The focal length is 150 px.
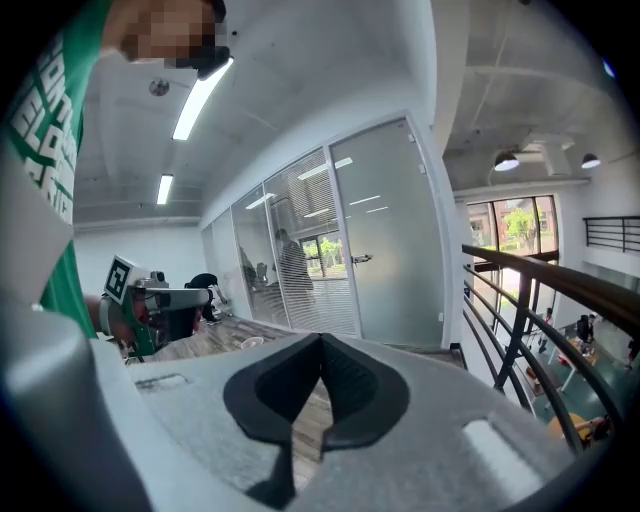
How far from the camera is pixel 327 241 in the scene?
5.238 feet

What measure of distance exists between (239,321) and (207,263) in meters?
2.11

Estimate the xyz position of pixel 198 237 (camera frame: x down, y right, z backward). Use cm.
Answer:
(-55.1, -362.2, -370.1)

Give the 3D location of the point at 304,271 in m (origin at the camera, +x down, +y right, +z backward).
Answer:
(0.185, -0.214, -1.819)

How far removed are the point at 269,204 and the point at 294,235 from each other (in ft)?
2.08

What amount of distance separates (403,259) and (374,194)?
64.2cm

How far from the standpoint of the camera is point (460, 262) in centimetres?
94.5

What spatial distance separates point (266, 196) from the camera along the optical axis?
6.584 ft

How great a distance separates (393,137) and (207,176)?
4.14 metres

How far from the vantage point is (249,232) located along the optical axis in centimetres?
233.3

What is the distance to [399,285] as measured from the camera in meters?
1.28

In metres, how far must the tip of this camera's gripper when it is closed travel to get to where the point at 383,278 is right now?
1.39

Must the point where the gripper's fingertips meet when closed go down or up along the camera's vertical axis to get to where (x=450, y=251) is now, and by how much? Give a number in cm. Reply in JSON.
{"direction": "up", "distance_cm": 9.1}

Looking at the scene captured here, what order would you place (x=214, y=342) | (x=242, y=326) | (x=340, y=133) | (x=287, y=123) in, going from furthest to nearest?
1. (x=242, y=326)
2. (x=214, y=342)
3. (x=287, y=123)
4. (x=340, y=133)

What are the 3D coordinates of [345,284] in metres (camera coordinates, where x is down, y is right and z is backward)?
(0.296, 0.244, -1.556)

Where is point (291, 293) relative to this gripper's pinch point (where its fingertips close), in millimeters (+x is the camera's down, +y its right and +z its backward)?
(451, -407, -1885)

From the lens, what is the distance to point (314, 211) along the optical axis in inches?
64.19

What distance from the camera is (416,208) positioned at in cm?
112.2

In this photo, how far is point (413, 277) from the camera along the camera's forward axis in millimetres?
1208

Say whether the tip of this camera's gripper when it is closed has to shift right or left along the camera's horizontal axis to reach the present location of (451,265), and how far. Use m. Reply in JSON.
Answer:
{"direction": "right", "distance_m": 1.037}

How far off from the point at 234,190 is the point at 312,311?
251.7 centimetres

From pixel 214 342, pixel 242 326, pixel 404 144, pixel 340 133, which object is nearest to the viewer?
pixel 404 144

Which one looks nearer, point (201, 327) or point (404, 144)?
point (404, 144)

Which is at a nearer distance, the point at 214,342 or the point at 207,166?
the point at 214,342

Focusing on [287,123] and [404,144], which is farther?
[287,123]

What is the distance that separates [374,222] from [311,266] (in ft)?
2.80

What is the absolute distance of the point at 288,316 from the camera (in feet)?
6.89
